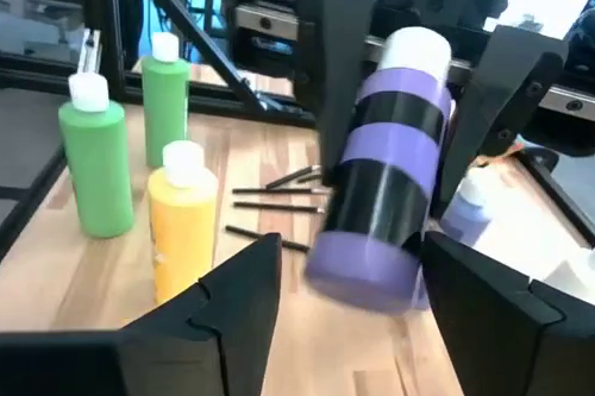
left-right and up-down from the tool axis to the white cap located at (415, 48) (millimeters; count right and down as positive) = (22, -54)
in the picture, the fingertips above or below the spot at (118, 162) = below
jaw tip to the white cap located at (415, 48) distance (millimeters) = 75
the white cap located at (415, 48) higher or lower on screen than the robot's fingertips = higher
